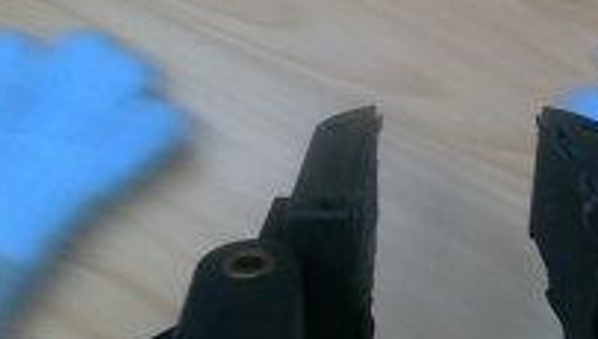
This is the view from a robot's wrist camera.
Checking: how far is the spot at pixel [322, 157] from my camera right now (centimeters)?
About 9.1 cm from the camera.
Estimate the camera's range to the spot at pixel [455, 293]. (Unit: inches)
Roughly 6.4 in.
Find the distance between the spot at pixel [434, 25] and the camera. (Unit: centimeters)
Close to 20.6 cm.
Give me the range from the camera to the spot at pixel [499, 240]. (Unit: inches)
Depth: 6.7 in.
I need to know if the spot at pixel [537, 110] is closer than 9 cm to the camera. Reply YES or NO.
NO.
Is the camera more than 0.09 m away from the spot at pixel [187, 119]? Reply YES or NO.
YES.
